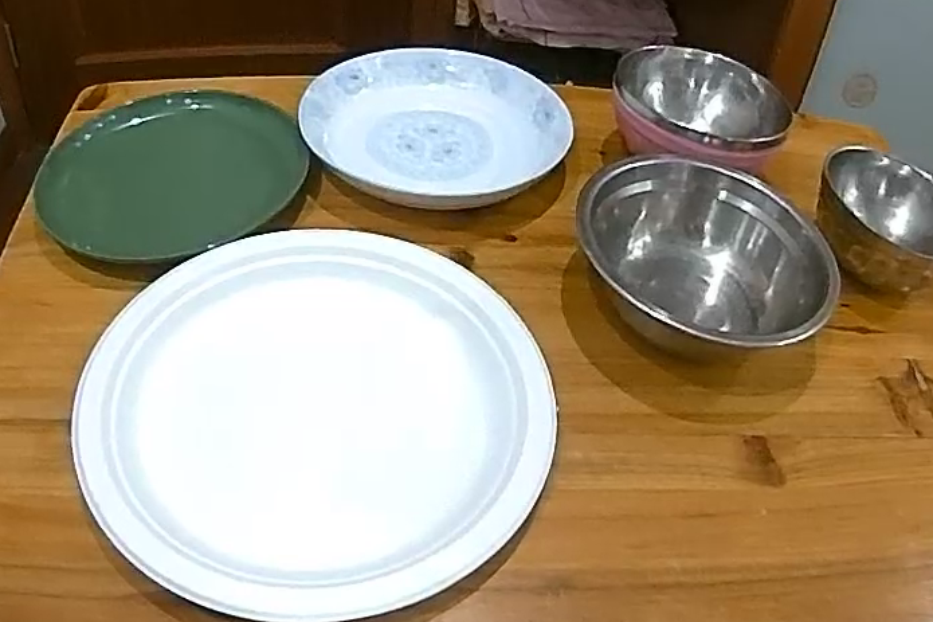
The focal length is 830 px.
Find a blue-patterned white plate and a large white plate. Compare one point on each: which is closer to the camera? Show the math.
Blue-patterned white plate: at (436, 145), depth: about 51.8 cm
Large white plate: at (313, 422), depth: about 39.3 cm
Depths: 39.3 < 51.8
Closer to the camera: large white plate
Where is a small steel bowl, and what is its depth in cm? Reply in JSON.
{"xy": [892, 216], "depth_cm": 45.6}
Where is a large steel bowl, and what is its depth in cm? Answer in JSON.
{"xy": [708, 255], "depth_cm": 45.4}
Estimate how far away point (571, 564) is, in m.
0.350
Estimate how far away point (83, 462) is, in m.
0.357
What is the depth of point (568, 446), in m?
0.388
